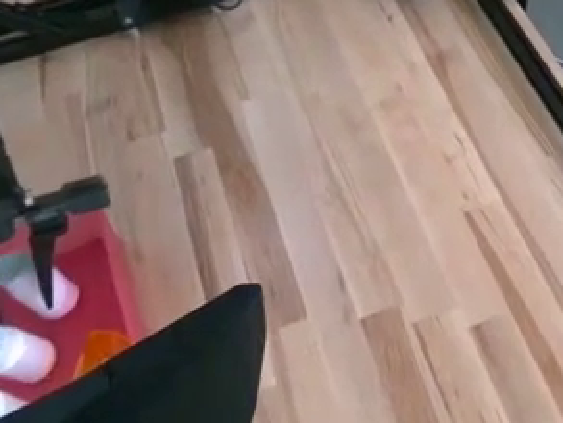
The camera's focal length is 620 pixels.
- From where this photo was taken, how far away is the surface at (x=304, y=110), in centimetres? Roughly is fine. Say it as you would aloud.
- seventy-two centimetres
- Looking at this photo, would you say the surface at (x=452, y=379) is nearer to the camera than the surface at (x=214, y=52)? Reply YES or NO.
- YES
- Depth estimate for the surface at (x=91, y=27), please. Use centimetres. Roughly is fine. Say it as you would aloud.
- eighty-two centimetres
